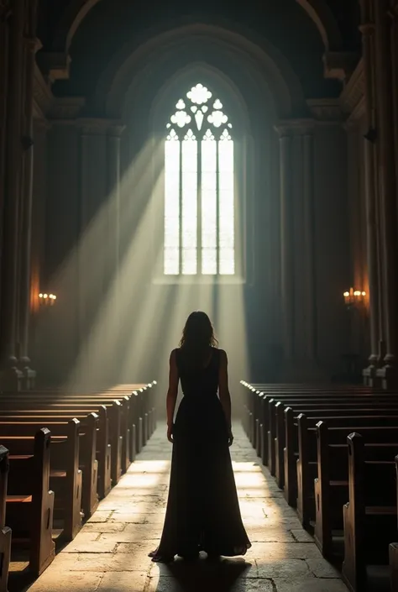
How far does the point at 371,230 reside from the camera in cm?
1341

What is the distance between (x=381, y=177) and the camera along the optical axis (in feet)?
41.0

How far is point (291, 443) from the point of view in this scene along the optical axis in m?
6.66

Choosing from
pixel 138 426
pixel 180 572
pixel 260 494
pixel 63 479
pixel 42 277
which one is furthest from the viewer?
pixel 42 277

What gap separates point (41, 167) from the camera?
1680cm

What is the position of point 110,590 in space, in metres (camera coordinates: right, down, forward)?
(-0.51, 1.70, 3.83)

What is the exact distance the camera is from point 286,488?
6.59m

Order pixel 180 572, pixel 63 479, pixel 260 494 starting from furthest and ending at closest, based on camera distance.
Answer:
pixel 260 494
pixel 63 479
pixel 180 572

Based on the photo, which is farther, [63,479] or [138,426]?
[138,426]

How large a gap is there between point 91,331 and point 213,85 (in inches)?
307

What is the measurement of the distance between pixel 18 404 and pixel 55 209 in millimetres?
9757

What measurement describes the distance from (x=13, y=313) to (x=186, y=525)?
893 centimetres

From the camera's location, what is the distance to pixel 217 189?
18.9 m

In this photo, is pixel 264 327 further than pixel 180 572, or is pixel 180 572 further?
pixel 264 327

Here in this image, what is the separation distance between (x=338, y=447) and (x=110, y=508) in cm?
243

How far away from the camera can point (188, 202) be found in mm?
18844

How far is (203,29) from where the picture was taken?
1784 cm

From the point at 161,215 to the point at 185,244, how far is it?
1.05 m

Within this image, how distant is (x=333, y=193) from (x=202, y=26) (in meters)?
5.71

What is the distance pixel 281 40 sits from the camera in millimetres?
17609

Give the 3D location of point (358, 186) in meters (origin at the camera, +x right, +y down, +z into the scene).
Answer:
(3.99, -2.74, 16.62)

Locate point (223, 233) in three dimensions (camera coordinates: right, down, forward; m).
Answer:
(0.70, -1.78, 18.73)

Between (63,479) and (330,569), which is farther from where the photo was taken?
(63,479)
